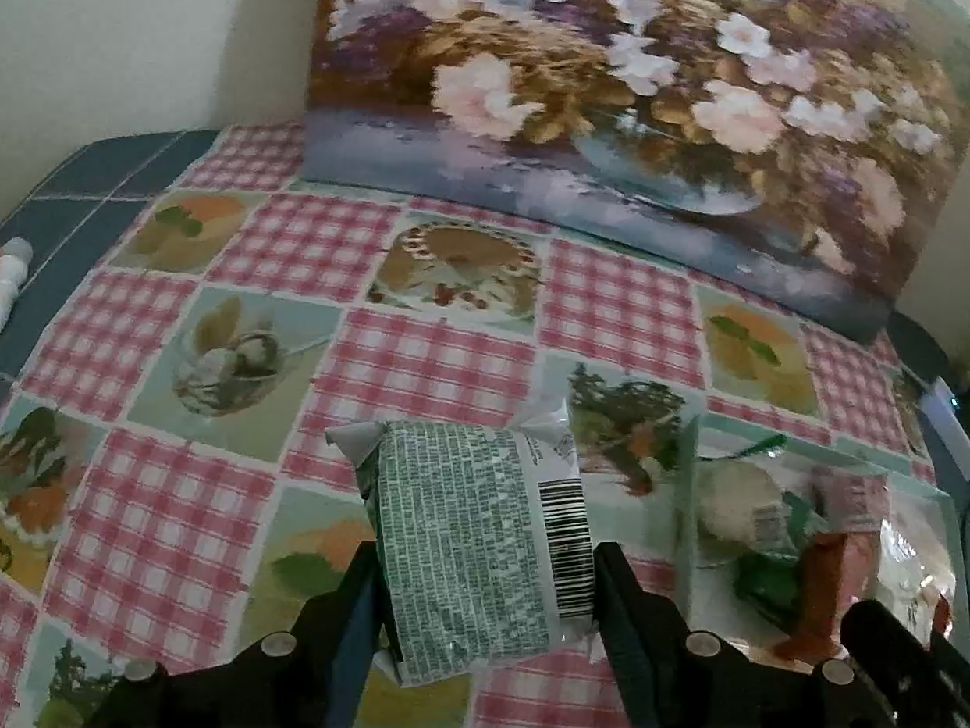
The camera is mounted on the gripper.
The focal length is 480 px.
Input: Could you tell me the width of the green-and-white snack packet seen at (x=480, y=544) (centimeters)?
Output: Best guess: 4.8 cm.
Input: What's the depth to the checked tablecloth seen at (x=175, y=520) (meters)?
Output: I'd estimate 0.212 m.
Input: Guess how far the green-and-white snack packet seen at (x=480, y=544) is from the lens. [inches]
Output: It's about 4.1 in away.
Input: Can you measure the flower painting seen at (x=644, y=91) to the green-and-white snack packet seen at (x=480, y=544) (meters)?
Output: Roughly 0.356 m in a straight line.
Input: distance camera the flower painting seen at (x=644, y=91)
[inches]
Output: Its depth is about 11.1 in.
